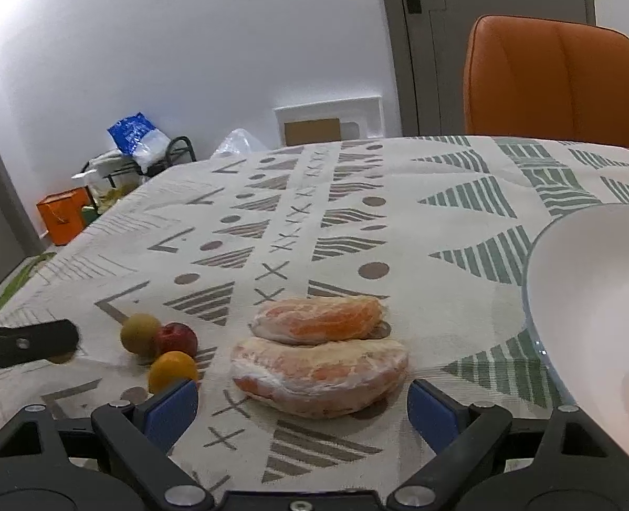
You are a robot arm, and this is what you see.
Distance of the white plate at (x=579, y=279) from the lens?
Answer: 17.2 centimetres.
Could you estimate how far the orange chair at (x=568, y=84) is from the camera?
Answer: 55.5 centimetres.
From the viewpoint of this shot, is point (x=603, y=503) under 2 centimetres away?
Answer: No.
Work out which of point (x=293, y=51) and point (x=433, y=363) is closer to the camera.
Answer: Point (x=433, y=363).
